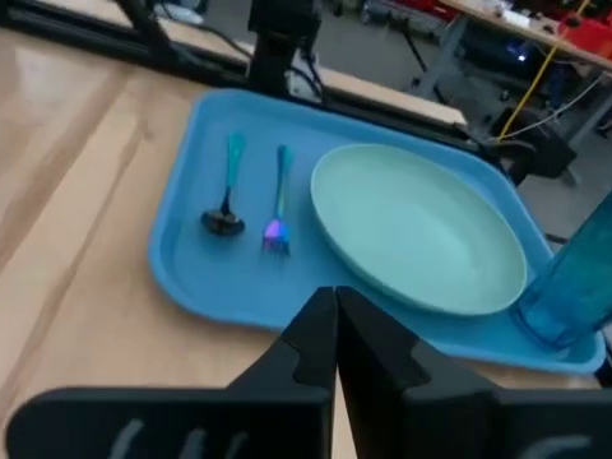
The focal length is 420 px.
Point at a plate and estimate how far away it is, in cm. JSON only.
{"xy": [420, 235], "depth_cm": 46.3}
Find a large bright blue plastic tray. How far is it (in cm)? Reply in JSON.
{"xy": [241, 286], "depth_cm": 34.1}
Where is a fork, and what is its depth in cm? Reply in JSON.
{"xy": [274, 235], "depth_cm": 38.6}
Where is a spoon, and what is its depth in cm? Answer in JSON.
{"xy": [221, 222], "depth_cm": 37.0}
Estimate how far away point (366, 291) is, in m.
0.380
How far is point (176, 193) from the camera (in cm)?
36.3
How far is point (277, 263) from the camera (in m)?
0.371
